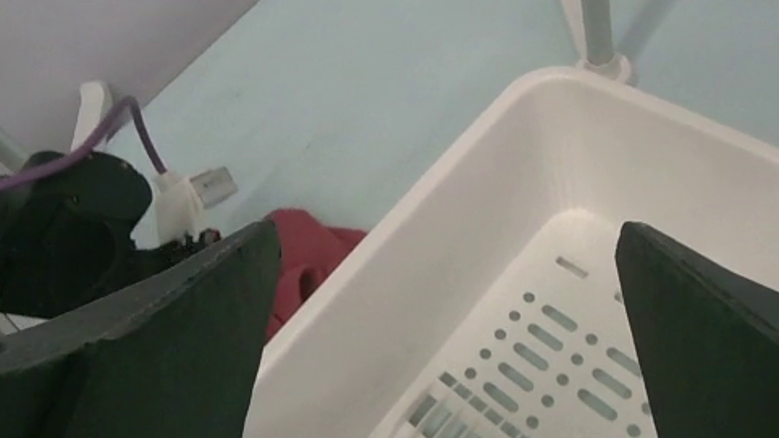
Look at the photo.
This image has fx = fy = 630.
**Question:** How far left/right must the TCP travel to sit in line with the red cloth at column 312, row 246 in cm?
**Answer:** About 12.1 cm to the left.

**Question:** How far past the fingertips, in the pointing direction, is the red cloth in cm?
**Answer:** 21.3 cm or so.

